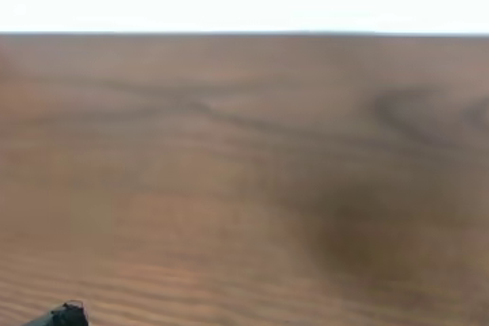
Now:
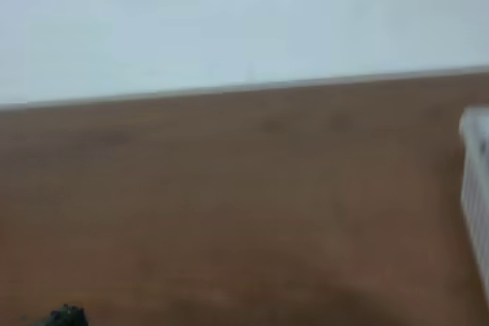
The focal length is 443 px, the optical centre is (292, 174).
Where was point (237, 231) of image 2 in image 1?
[332, 299]
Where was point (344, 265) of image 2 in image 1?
out of view
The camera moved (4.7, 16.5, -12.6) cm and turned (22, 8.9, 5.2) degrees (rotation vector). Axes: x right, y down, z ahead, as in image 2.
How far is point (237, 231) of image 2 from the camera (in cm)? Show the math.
In image 1: (332, 299)
Lens distortion: small
Without the rotation = (332, 299) rotated by (-22, -8.9, -5.2) degrees = (286, 514)
Parallax in y = 514 - 231 = 283 px
Pixels from centre = 514 - 174 = 340 px
Depth = (focal length · move down - pixels from centre · move ahead) / parallax = (443 · 16.5 - 340 · (-12.6)) / 283 = (7309.5 - (-4284)) / 283 = 11593.5 / 283 = 41.0 cm
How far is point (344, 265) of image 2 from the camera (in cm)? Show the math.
In image 1: out of view, so can't triangulate
Depth ≈ 36.9 cm
